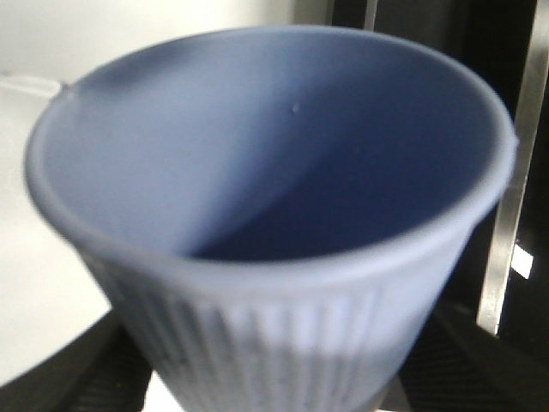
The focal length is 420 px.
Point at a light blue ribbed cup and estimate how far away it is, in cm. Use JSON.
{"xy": [271, 193], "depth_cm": 13.0}
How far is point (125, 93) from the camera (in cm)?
9.3
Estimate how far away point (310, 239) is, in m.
0.14
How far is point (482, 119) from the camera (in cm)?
7.5
